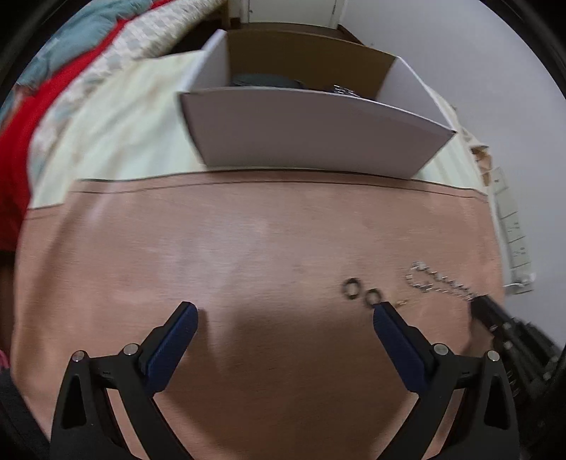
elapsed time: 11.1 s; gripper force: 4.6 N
Operator: How far back from the lens is the surface at <445, 264> in centimeters? No need to be exact. Answer in JSON.
Robot: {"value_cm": 15}
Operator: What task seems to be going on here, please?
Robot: Possibly picking up small items
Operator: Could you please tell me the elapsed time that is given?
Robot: The elapsed time is 11.1 s.
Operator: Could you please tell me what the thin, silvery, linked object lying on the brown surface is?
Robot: It looks like a short piece of metal chain.
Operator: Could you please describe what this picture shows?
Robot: A dark two-fingered gripper is held over a brown surface with a few small rings and a short chain on it, in front of an open box with pale outer walls and a brown inside.
Operator: depth of the surface at <364, 145>
(in centimeters) No need to be exact. Answer in JSON.
Robot: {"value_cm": 13}
